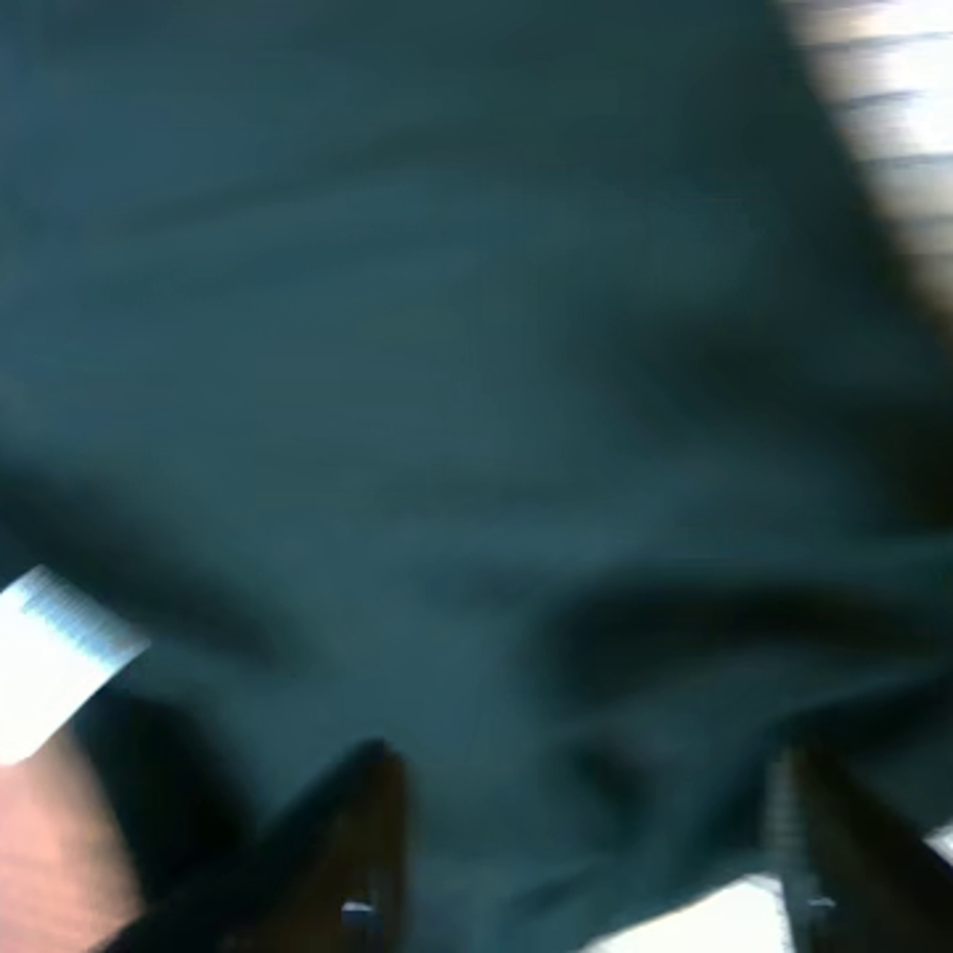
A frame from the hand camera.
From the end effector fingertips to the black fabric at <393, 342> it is 12 cm.
